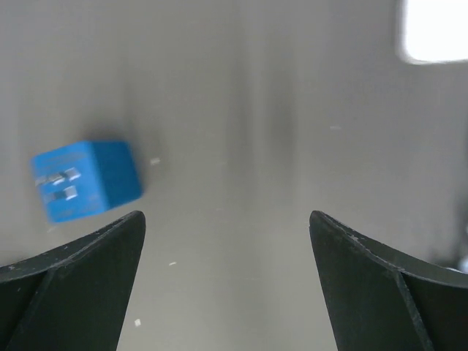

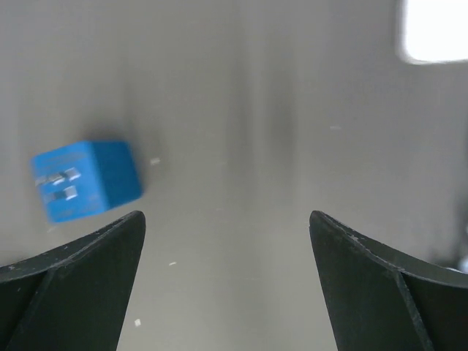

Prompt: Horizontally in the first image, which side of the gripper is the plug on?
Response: left

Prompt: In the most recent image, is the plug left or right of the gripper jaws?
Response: left

